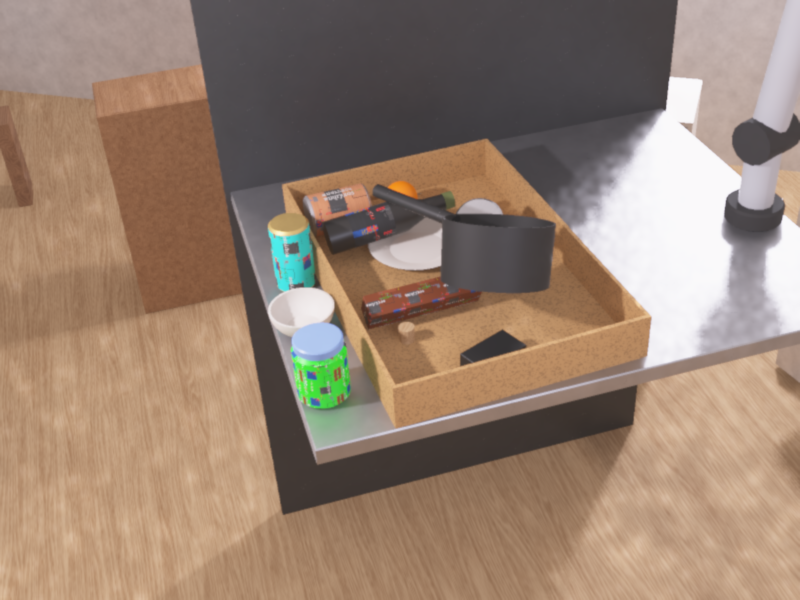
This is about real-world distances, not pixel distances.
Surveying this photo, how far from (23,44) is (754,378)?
330.4 cm

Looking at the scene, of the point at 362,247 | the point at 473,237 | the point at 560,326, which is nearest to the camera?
the point at 473,237

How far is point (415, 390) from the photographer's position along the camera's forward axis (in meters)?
1.444

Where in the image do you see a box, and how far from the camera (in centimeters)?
(413, 301), 163.1 centimeters

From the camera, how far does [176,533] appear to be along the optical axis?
254.0 cm

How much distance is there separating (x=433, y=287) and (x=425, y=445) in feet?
3.282

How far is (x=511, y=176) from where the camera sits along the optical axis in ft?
6.215

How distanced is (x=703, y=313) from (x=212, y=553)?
1373 mm

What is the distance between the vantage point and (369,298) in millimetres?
1625

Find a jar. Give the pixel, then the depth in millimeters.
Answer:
(320, 365), 1460 millimeters

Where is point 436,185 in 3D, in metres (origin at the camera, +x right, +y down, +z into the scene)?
(0.069, -0.218, 1.995)

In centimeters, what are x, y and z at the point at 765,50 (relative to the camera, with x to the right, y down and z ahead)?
(122.3, -83.5, 351.4)

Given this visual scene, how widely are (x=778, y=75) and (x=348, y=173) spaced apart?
74.8cm

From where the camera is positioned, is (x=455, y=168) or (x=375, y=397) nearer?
(x=375, y=397)

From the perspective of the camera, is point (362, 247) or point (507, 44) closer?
point (362, 247)

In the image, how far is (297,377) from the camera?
4.903ft

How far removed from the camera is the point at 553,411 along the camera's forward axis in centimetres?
263.6

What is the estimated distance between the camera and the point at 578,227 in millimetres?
1858

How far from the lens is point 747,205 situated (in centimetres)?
181.2
